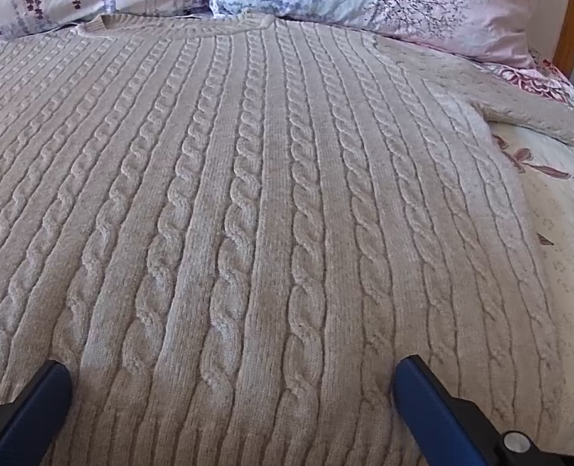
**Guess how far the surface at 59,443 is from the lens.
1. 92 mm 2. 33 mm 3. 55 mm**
1.

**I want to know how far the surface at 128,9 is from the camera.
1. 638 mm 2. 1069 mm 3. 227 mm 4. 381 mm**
4.

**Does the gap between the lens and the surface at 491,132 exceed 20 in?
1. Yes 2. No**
2.

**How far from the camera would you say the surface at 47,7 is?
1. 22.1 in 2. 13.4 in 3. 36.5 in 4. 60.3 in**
2.

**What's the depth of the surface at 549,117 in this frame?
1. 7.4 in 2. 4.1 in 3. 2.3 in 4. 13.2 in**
4.

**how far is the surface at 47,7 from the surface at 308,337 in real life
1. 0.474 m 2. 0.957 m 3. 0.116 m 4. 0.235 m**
1.

